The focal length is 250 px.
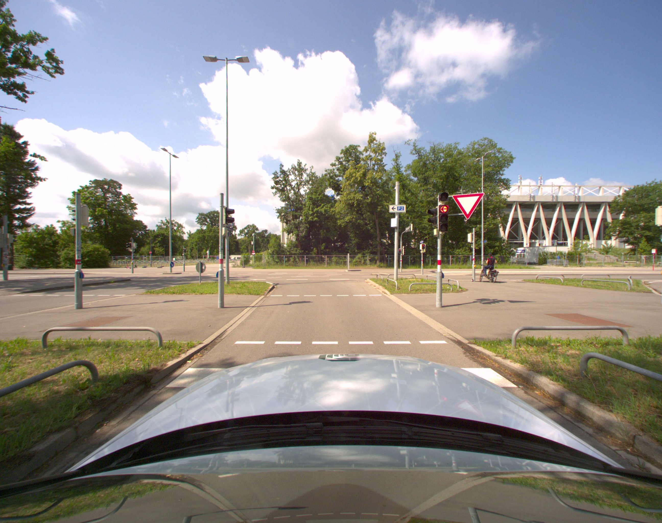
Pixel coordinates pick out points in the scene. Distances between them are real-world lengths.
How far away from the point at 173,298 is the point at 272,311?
15.8 feet

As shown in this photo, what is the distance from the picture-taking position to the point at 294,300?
9.04 m

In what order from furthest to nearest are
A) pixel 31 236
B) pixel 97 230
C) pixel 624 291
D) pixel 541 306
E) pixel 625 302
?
pixel 97 230
pixel 31 236
pixel 624 291
pixel 625 302
pixel 541 306

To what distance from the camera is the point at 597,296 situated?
929cm

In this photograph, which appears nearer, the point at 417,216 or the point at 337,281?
the point at 337,281

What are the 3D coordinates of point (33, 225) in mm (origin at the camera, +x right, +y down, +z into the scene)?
(-54792, -6270, 44970)

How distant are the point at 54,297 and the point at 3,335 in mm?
6894

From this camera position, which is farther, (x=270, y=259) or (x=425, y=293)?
(x=270, y=259)

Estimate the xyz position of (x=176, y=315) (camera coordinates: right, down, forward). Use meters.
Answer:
(-4.20, 1.44, 6.51)

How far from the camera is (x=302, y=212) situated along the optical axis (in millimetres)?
43283

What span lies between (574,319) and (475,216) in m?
41.8

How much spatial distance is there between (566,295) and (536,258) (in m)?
57.0

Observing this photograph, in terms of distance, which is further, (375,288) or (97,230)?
(97,230)

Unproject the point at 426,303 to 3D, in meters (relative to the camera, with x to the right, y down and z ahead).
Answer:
(3.00, 1.43, 8.17)

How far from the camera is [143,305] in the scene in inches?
314

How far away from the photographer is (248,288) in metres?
11.5

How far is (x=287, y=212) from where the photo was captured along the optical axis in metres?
43.0

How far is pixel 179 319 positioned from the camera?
6092 mm

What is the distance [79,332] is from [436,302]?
872cm

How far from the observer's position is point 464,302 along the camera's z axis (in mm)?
8230

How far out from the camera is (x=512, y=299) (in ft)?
28.4

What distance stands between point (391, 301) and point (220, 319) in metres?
5.49

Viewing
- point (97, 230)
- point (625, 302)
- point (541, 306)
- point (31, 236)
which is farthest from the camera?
point (97, 230)
